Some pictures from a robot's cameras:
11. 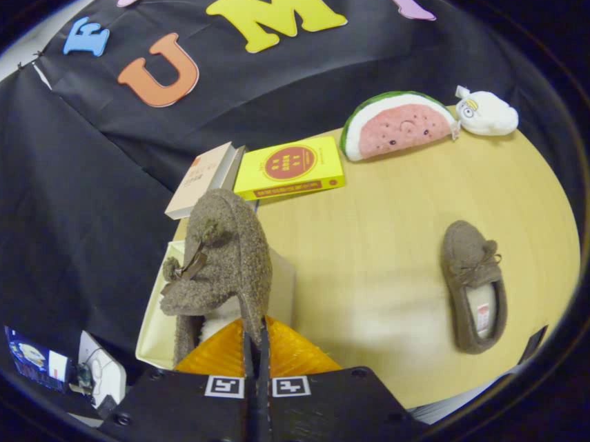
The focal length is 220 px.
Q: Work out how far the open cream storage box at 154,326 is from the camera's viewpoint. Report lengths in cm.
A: Somewhere near 29 cm.
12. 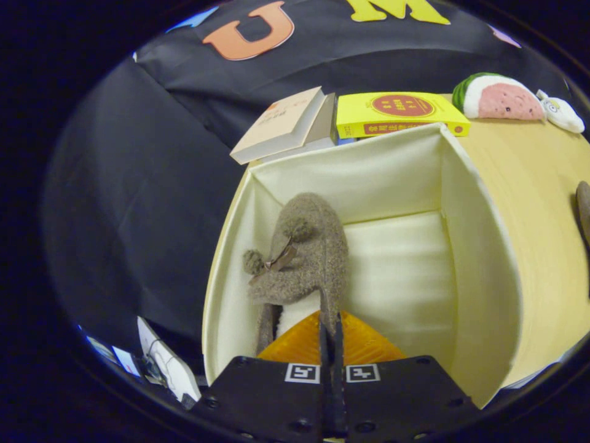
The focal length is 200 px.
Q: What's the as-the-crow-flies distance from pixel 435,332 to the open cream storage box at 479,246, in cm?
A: The distance is about 13 cm.
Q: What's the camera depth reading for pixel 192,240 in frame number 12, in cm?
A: Around 80 cm.
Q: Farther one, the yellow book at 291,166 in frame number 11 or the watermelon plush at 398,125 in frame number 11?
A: It would be the yellow book.
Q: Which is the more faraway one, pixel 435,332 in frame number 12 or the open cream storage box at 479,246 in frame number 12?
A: Pixel 435,332 in frame number 12 sits farther back.
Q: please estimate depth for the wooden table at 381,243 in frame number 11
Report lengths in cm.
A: About 39 cm.
